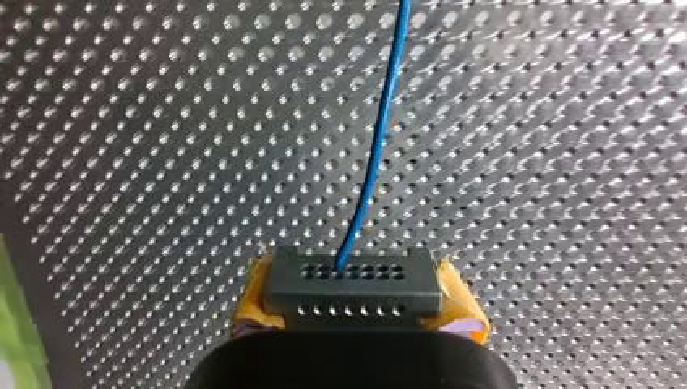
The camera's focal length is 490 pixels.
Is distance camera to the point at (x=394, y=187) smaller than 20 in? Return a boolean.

True

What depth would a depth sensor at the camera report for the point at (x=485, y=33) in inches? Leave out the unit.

12.3

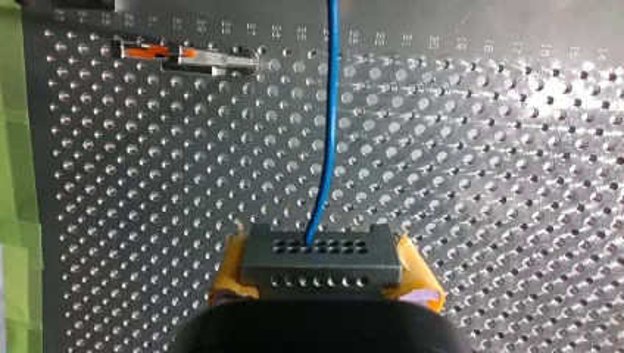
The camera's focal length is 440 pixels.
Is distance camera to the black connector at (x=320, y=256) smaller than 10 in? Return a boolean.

True

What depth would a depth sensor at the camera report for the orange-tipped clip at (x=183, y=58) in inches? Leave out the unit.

7.7

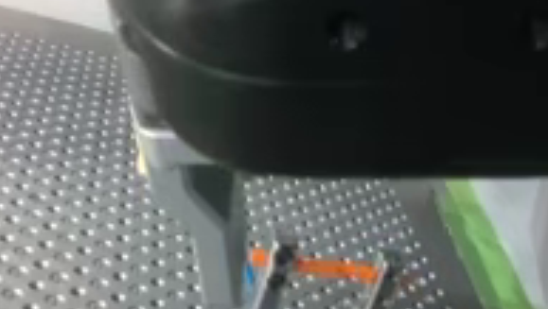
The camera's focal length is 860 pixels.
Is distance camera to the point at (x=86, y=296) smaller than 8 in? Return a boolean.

False

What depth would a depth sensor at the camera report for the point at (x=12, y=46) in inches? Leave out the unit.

28.7

